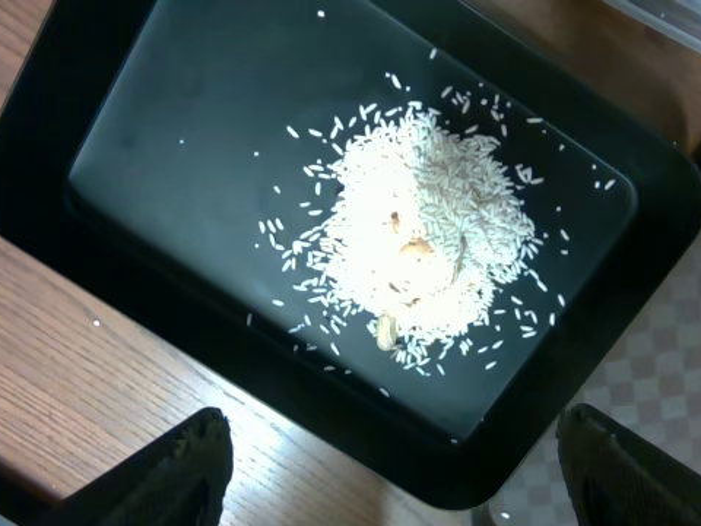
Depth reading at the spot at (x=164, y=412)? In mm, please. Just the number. 270
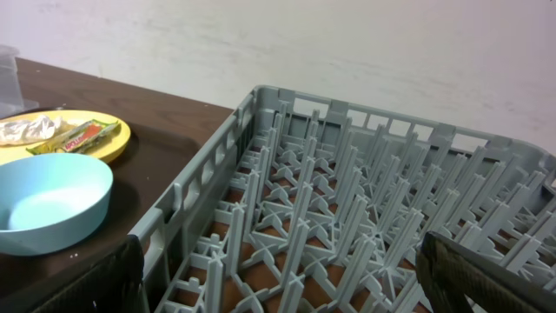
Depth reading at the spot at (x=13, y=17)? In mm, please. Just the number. 638
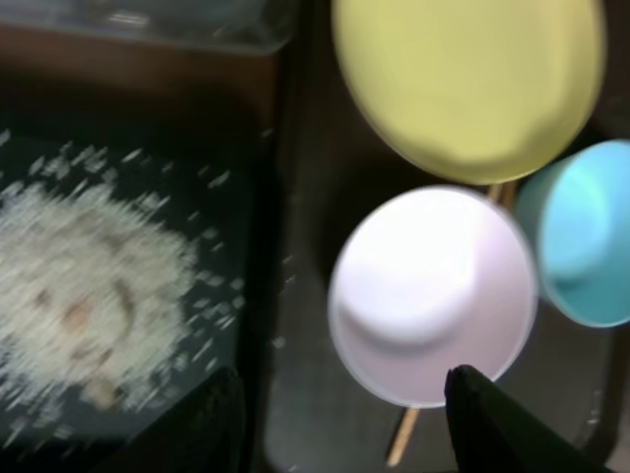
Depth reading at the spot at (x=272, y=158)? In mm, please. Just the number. 248
